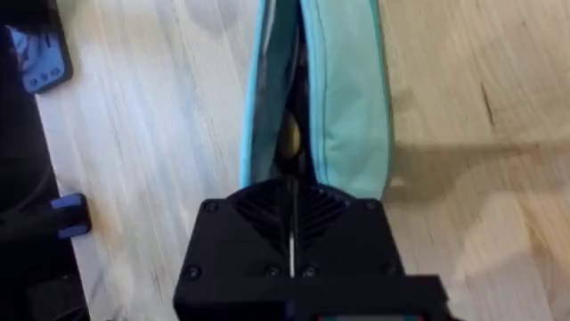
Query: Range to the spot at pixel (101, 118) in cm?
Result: 35.5 centimetres
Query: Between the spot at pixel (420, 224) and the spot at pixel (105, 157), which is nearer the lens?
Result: The spot at pixel (420, 224)
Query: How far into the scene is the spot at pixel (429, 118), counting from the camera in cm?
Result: 24.3 centimetres
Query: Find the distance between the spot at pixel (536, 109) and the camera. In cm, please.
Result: 22.0 centimetres
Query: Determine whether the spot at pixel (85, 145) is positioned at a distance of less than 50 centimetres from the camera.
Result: Yes
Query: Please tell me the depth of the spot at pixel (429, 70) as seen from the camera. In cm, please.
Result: 24.1 centimetres
